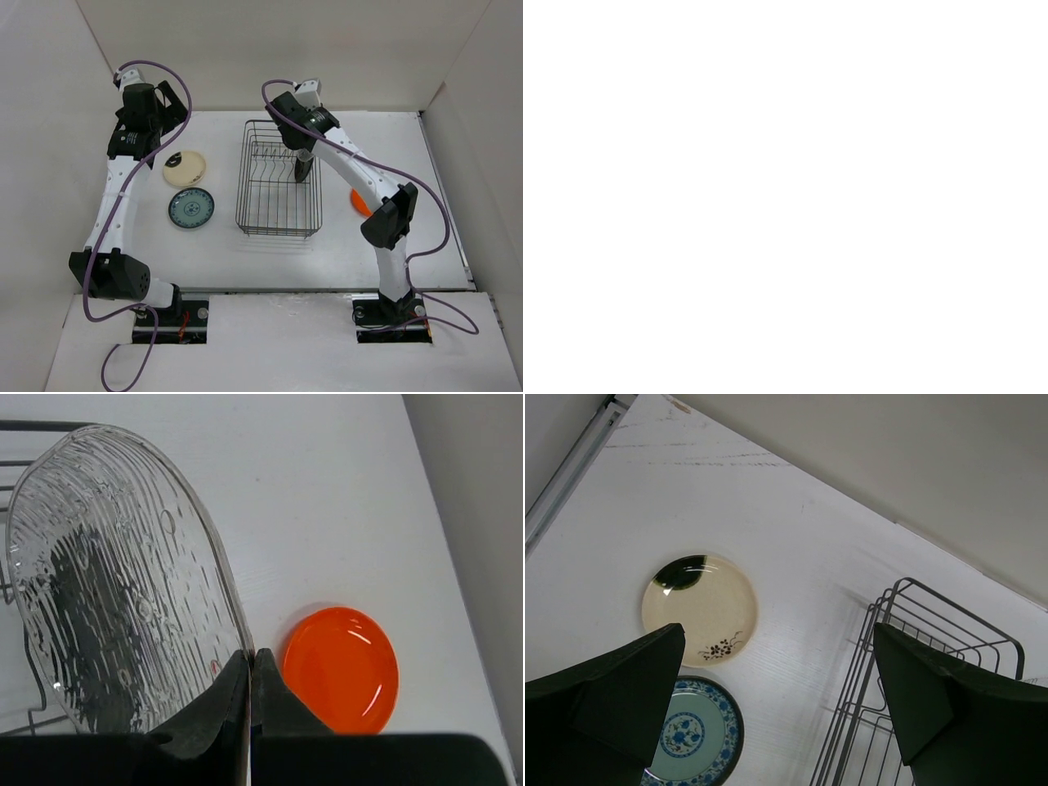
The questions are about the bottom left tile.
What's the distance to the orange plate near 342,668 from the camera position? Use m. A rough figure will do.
0.45
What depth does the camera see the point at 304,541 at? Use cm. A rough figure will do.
47
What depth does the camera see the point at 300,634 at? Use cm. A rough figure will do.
44
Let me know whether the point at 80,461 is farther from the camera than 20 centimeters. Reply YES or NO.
NO
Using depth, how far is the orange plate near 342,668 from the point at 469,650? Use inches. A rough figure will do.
8
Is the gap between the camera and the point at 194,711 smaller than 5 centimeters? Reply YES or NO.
NO
